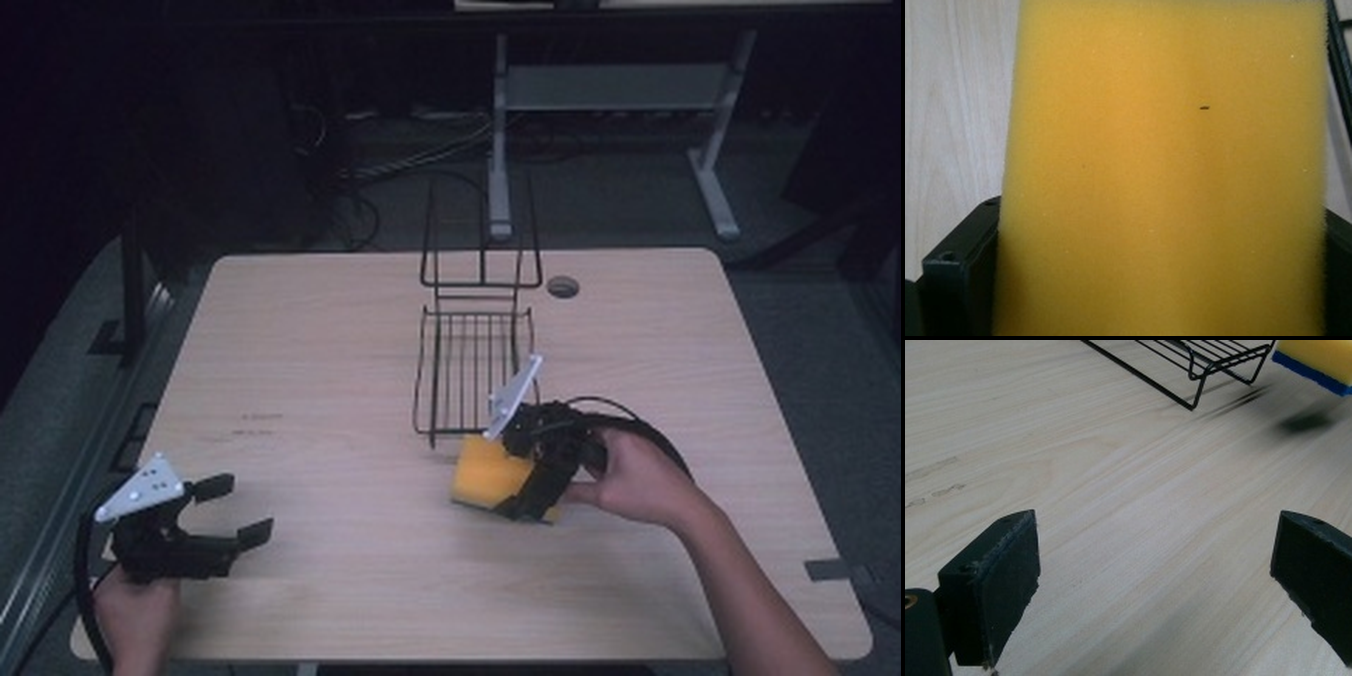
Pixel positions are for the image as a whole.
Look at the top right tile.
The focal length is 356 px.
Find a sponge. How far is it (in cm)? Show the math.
Position in the image: (1166, 188)
Edge pixels: (1004, 186), (1324, 190)
Size in pixels = sqrt((1324 - 1004)**2 + (190 - 186)**2) = 320 px
Physical size ~ 6.7 cm
Distance from the camera = focal length * physical size / size in pixels = 356 * 6.7 / 320 = 7.5 cm
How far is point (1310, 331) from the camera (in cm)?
7.1
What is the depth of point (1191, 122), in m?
0.072
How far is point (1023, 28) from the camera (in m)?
0.074
